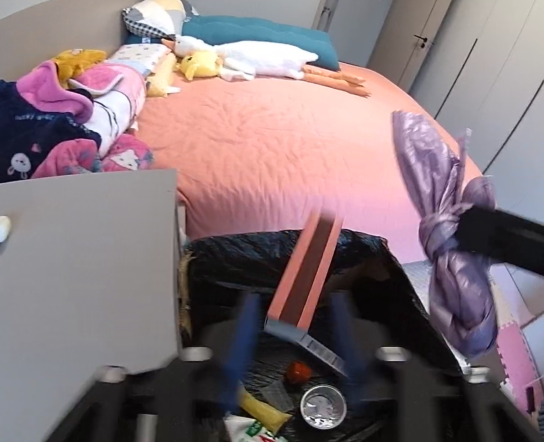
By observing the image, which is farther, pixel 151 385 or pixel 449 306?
pixel 449 306

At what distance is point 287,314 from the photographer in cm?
10.4

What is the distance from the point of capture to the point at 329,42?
1745 mm

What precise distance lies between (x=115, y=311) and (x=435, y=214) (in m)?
0.24

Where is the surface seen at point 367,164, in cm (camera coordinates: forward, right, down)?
(97.6, 34.4, -20.9)

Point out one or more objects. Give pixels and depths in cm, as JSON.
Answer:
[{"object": "salmon-covered bed", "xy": [295, 151], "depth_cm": 94.0}, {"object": "grey bedside table", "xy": [64, 266], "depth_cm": 21.9}, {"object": "small metal can", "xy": [323, 407], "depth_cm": 41.2}, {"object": "orange box", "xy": [302, 275], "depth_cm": 11.3}]

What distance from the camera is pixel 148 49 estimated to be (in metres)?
1.17

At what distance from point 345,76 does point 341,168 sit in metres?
0.91

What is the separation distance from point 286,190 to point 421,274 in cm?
90.0

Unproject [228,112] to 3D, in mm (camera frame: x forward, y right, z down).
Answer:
(1025, -170, -417)

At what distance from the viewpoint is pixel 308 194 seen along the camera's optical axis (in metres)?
0.83

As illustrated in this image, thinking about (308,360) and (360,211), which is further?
(360,211)

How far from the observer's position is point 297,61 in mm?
1353

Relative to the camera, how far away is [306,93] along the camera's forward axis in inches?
51.15

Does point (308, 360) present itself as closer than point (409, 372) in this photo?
No

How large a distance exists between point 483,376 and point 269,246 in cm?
37.0

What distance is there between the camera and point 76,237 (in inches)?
9.55

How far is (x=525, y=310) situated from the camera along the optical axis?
4.063 ft
